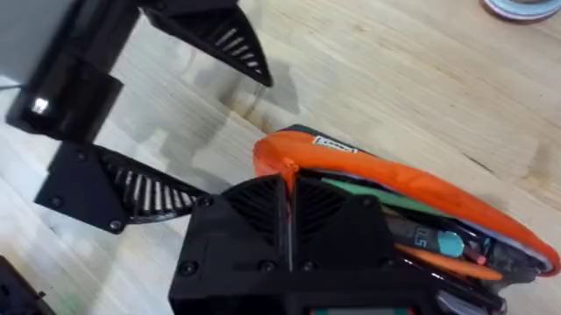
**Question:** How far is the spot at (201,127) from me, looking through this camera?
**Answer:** 347 millimetres from the camera.

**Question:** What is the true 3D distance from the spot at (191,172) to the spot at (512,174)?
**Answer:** Around 305 millimetres.

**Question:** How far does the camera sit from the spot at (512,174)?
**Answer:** Depth: 284 millimetres.

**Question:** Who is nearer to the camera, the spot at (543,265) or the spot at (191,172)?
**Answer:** The spot at (543,265), I think.

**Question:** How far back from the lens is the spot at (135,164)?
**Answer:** 210 millimetres from the camera.

